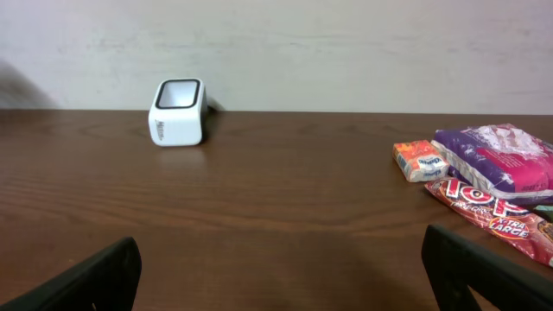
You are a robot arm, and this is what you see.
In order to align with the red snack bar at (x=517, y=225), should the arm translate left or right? Hmm, right.
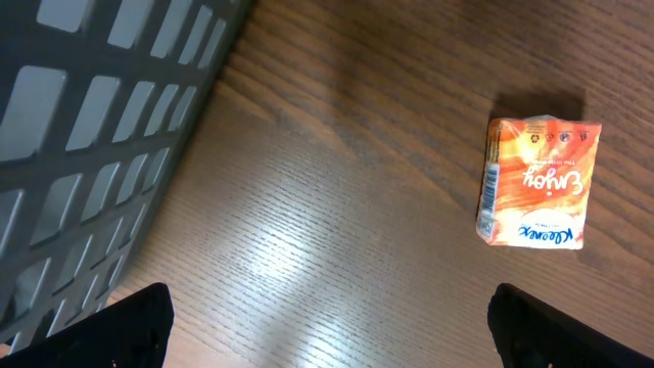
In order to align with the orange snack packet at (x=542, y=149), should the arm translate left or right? Hmm, right.
